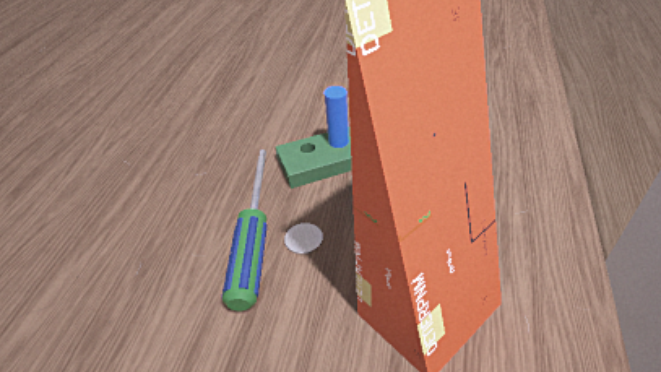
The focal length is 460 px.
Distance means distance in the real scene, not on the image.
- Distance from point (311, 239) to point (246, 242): 4 centimetres
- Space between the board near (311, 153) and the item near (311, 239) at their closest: 4 centimetres
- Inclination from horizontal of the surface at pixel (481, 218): 74°
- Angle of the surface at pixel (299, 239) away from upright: 90°
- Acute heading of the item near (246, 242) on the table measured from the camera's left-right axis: 90°
